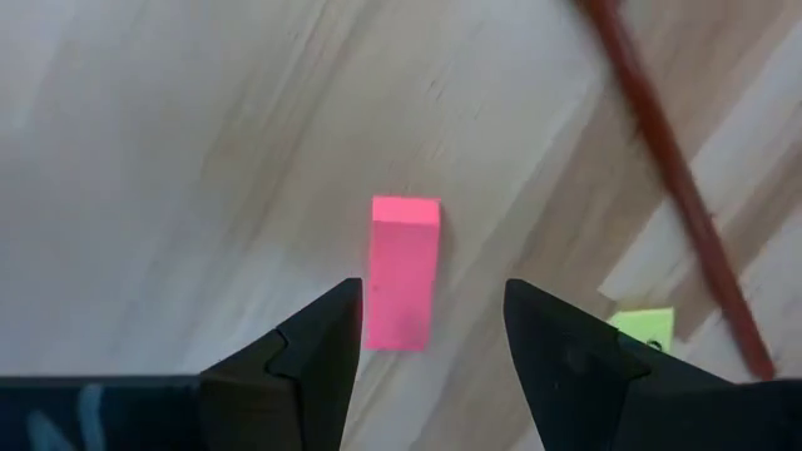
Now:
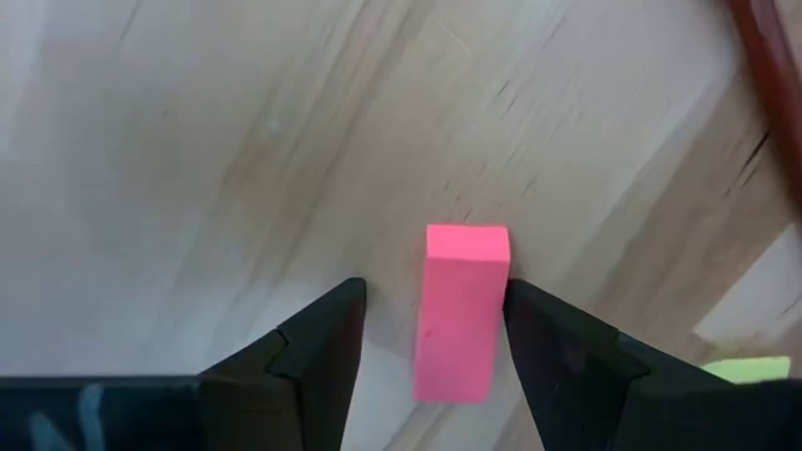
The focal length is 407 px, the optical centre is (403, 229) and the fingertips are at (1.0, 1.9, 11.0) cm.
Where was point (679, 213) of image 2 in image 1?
[578, 190]
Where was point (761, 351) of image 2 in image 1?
[653, 305]
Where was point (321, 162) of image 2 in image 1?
[286, 143]
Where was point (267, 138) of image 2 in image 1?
[242, 121]
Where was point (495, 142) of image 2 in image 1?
[426, 128]
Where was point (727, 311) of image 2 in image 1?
[624, 272]
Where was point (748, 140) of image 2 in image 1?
[623, 133]
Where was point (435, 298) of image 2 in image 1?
[379, 255]
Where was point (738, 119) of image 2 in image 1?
[614, 117]
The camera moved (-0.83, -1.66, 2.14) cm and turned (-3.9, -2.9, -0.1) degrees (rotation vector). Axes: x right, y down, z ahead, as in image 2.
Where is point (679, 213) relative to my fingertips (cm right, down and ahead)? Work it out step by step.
Same point in image 1: (578, 190)
Lens distortion: small
Corrected for the turn = (578, 190) rotated by (3.9, 2.9, 0.1) degrees = (605, 161)
Shift in x = 605 - 679 = -74 px
Pixels from centre = 605 - 403 = 202 px
Depth = (focal length * move right - pixels from centre * move ahead) / shift = (407 * (-0.83) - 202 * 2.14) / (-74) = (-337.81 - 432.28) / (-74) = -770.09 / (-74) = 10.4 cm
Right of the camera = (x - centre x) * depth / focal length = (679 - 403) * 10.4 / 407 = 7.1 cm
Down from the camera = (y - centre y) * depth / focal length = (213 - 229) * 10.4 / 407 = -0.4 cm
From the fingertips = (right, down, depth) - fingertips = (7.1, -0.4, 10.4) - (1.0, 1.9, 11.0) = (6.1, -2.3, -0.6) cm
Would closing now pinch that exact spot? no
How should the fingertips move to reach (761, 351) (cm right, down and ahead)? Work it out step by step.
Same point in image 1: (653, 305)
Lens distortion: small
Corrected for the turn = (653, 305) rotated by (3.9, 2.9, 0.1) degrees = (679, 279)
Shift in x = 679 - 761 = -82 px
Pixels from centre = 679 - 403 = 276 px
Depth = (focal length * move right - pixels from centre * move ahead) / shift = (407 * (-0.83) - 276 * 2.14) / (-82) = (-337.81 - 590.64) / (-82) = -928.45 / (-82) = 11.3 cm
Right of the camera ≈ 10.1 cm
Down from the camera ≈ 3.4 cm
From the fingertips = (right, down, depth) - fingertips = (10.1, 3.4, 11.3) - (1.0, 1.9, 11.0) = (9.1, 1.5, 0.3) cm
Would closing now pinch that exact spot? no
